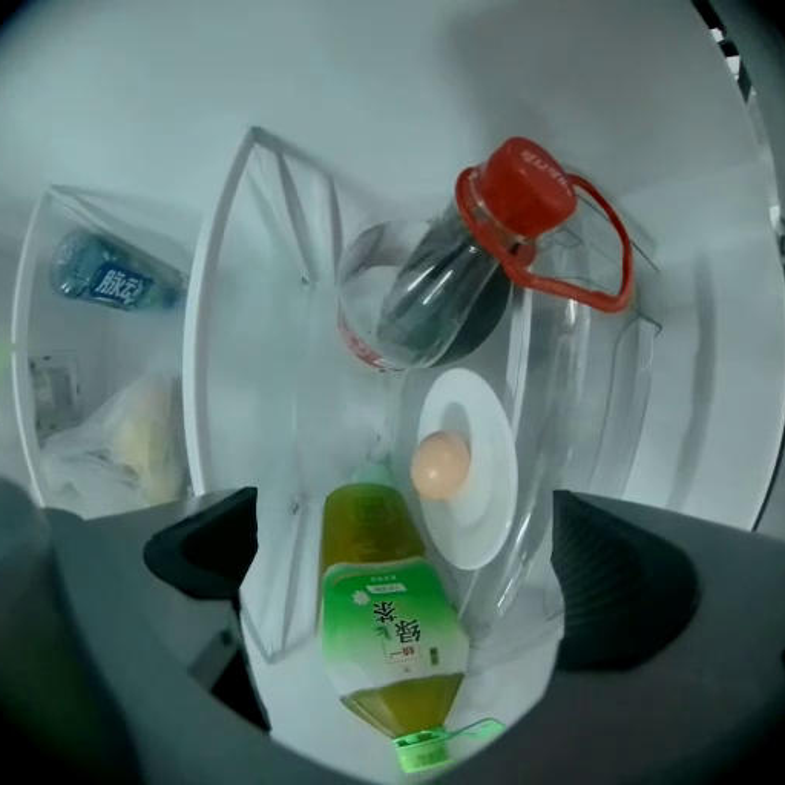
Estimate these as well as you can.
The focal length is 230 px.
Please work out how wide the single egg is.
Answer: It's about 42 millimetres across.
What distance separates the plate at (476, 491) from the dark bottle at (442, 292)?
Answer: roughly 138 millimetres
